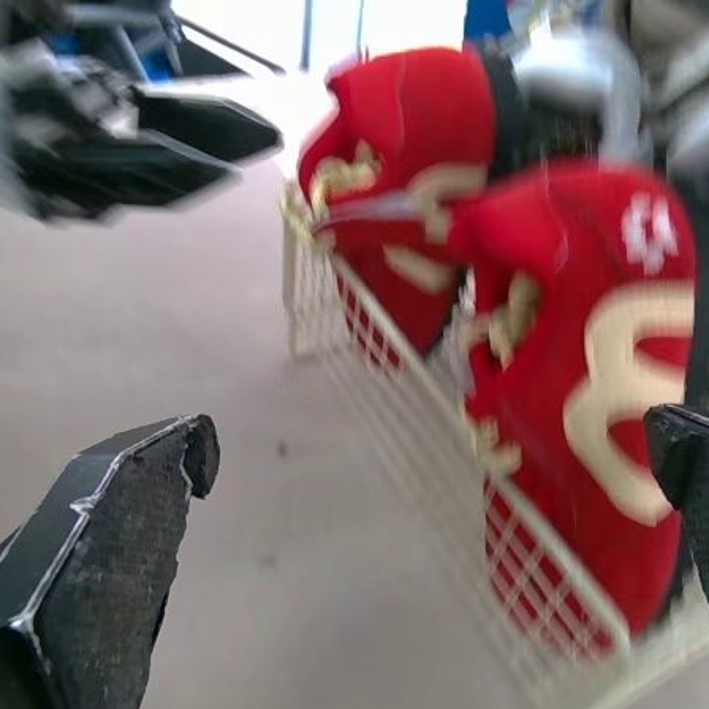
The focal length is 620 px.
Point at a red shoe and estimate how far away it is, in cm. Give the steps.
Pixel: (576, 247)
Edges: (467, 411), (683, 390)
Size in the image = √((683 - 467)² + (411 - 390)²) = 217 px
Physical size ≈ 6.5 cm
Distance from the camera = focal length · physical size / size in the image = 620 · 6.5 / 217 = 18.6 cm
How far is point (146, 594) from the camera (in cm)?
7.8
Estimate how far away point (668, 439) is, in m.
0.10
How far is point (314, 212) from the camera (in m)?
0.27
